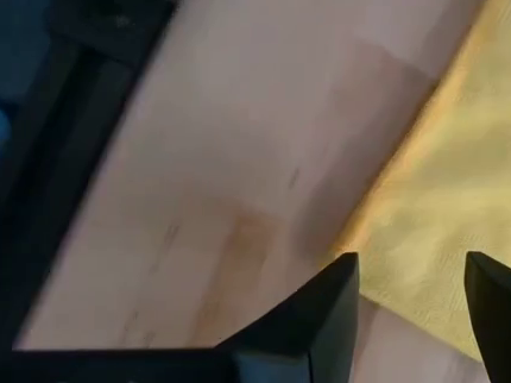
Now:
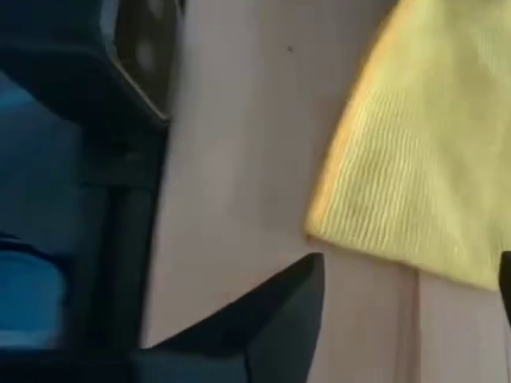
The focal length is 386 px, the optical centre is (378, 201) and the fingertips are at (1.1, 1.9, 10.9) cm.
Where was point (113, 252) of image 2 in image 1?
[69, 121]
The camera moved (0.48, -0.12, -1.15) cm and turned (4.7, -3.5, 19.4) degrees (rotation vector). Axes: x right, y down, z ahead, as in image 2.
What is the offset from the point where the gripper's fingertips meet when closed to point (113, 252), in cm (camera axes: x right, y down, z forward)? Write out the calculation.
Match in image 1: (69, 121)
Lens distortion: small
Corrected for the turn = (69, 121) rotated by (-4.7, 3.5, -19.4) degrees = (103, 253)
Parallax in x = 103 - 113 = -10 px
Pixels from centre = 103 - 378 = -275 px
Depth = (focal length * move right - pixels from centre * move ahead) / parallax = (386 * 0.48 - (-275) * (-1.15)) / (-10) = (185.28 - 316.25) / (-10) = -130.97 / (-10) = 13.1 cm
Right of the camera = (x - centre x) * depth / focal length = (113 - 378) * 13.1 / 386 = -9.0 cm
Down from the camera = (y - centre y) * depth / focal length = (252 - 201) * 13.1 / 386 = 1.7 cm
Offset = (right, down, depth) - fingertips = (-9.0, 1.7, 13.1) - (1.1, 1.9, 10.9) = (-10.1, -0.2, 2.2) cm
Between the fingers? no
